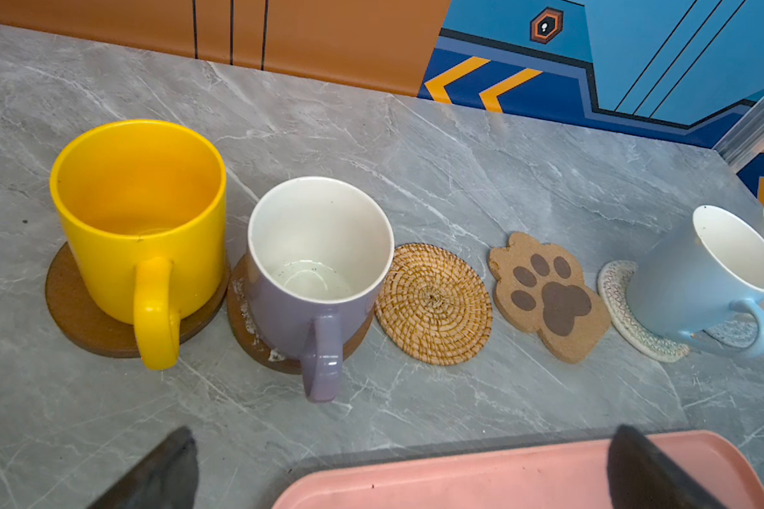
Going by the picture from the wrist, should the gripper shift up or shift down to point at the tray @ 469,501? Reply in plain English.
Going by the hand-eye camera, the hand must shift toward the tray @ 469,501 down.
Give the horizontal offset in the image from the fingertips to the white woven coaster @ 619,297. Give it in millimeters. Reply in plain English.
Lining my fingers up with the white woven coaster @ 619,297 takes a sideways move of 222 millimeters to the right.
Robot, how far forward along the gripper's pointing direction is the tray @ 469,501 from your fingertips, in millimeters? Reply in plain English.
Counting only the direction the gripper points, the tray @ 469,501 is ahead of the jaw tips by 107 millimeters.
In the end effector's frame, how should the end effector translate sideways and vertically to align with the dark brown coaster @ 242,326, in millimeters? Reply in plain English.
Aligning the claw with the dark brown coaster @ 242,326 in the tool frame takes 108 millimeters to the left and 112 millimeters down.
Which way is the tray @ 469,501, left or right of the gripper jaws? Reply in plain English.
The side of the gripper that the tray @ 469,501 is on is the right.
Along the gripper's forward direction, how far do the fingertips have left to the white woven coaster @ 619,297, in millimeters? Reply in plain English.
The approach-axis offset between the TCP and the white woven coaster @ 619,297 is 285 millimeters.
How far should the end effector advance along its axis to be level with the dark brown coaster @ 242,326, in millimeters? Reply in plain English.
The fingertips would come level with the dark brown coaster @ 242,326 after a forward move of 170 millimeters.
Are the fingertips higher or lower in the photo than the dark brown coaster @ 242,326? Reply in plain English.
In the photo, the fingertips appear lower than the dark brown coaster @ 242,326.
